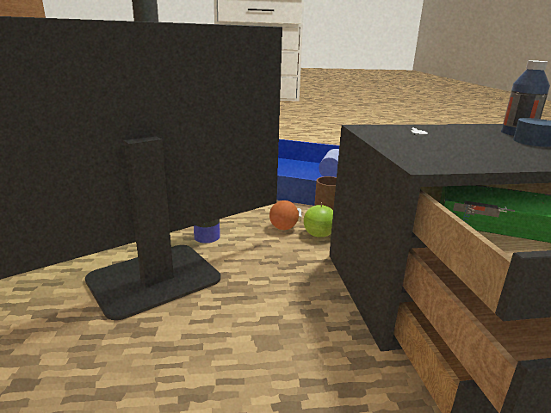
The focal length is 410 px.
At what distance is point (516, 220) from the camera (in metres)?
0.547

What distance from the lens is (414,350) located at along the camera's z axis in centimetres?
57.5

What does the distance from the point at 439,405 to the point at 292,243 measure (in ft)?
1.585

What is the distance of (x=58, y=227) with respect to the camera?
642 millimetres

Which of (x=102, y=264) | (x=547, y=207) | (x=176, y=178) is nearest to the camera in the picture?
(x=547, y=207)

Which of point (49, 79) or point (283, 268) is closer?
point (49, 79)

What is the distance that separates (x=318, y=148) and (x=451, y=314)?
1062 millimetres

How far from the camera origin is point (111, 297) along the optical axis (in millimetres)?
717

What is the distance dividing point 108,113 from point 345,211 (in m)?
0.443

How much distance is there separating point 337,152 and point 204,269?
639 millimetres

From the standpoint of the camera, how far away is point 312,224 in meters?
0.933

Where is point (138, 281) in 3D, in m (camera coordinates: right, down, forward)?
(-0.258, 0.141, 0.762)

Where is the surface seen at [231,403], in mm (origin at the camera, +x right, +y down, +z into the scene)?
(-58, 259, 532)

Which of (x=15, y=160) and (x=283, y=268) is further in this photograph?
(x=283, y=268)

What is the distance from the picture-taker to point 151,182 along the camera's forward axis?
0.684 m

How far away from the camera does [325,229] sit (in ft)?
3.058

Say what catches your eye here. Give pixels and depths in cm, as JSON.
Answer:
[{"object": "bottle", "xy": [527, 95], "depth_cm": 70.3}, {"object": "mug", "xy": [330, 163], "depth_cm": 121.8}, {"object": "ball", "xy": [283, 215], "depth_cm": 95.7}, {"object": "monitor", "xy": [132, 146], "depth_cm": 64.3}]

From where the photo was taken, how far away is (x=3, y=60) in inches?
20.81
